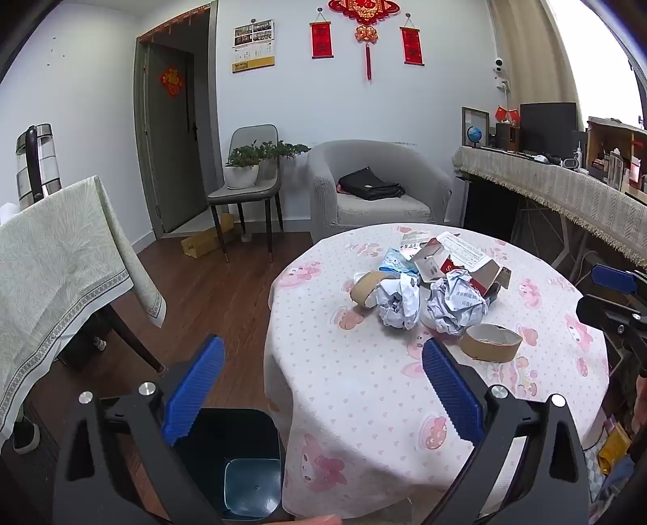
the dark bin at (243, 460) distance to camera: 19 inches
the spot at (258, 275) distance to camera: 53 inches
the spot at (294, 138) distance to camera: 60 inches
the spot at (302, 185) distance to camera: 67 inches
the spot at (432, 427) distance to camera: 6 inches
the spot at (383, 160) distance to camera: 57 inches
